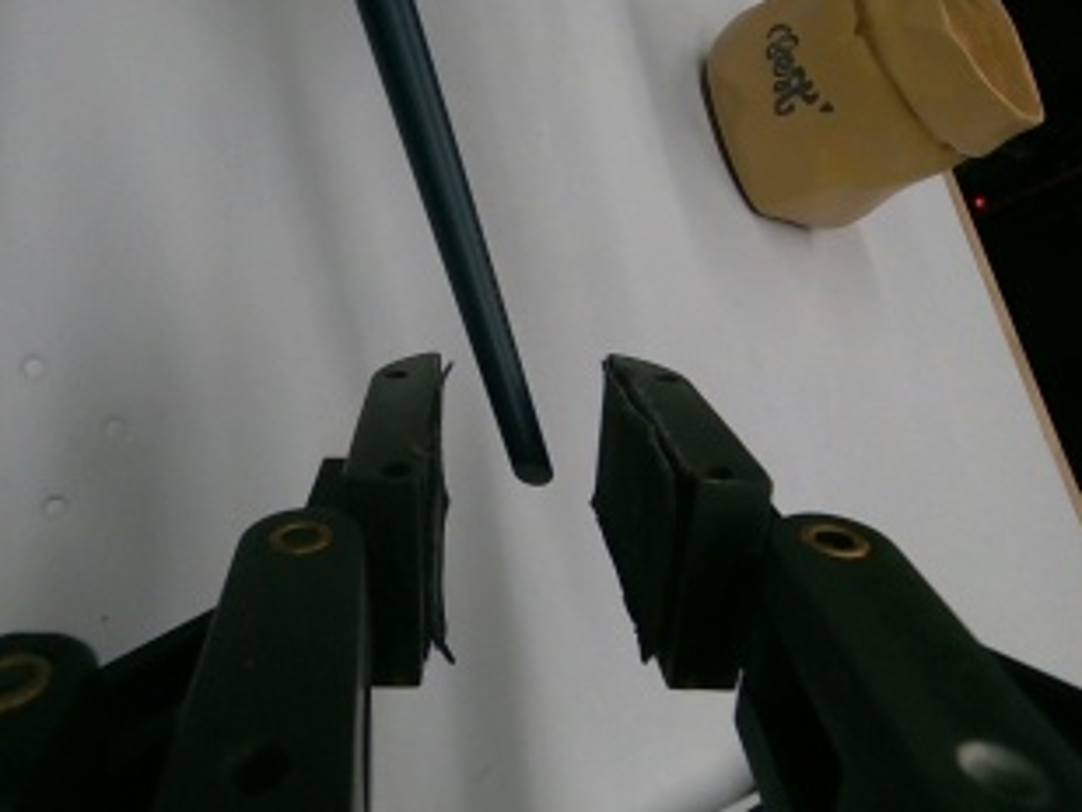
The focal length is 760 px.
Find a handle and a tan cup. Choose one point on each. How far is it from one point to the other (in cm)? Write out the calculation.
Handle: at (446, 183), depth ≈ 9.8 cm
Tan cup: at (863, 85), depth ≈ 23.1 cm
Difference across the image ≈ 14.2 cm
Depth difference = 23.1 − 9.8 = 13.3 cm
Total distance = √(difference across the image² + depth difference²) = √(14.2² + 13.3²) = 19.5 cm
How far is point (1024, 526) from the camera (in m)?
0.33
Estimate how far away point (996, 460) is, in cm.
33.3
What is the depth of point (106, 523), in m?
0.12
